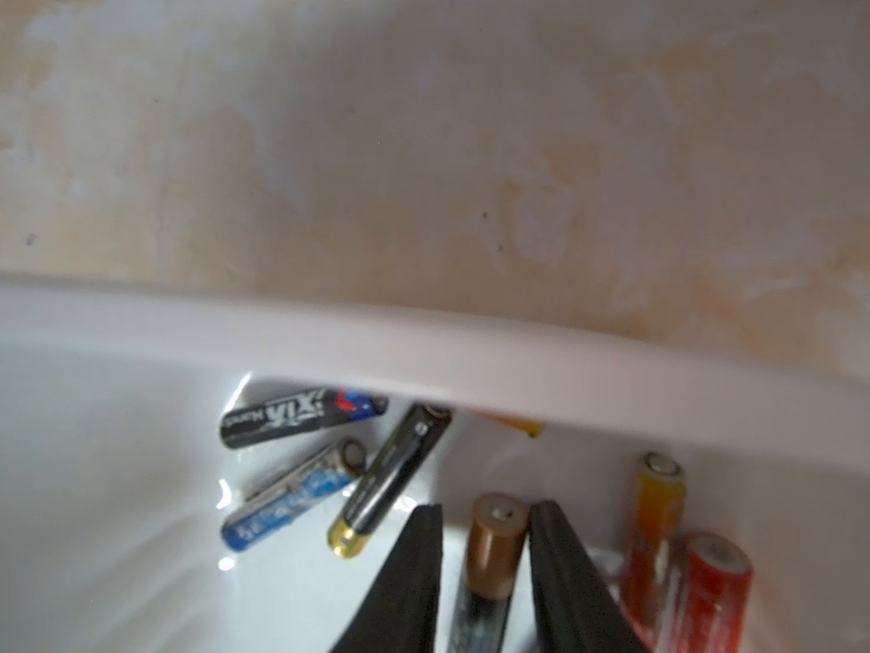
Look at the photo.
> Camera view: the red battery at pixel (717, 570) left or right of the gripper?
right
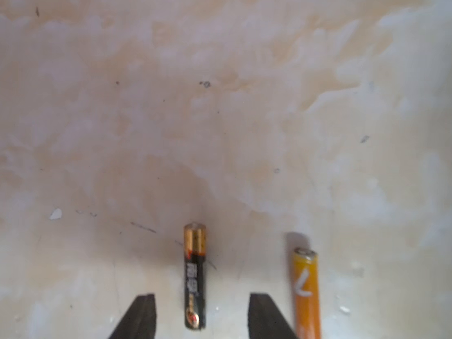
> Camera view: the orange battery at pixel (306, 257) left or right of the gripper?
right
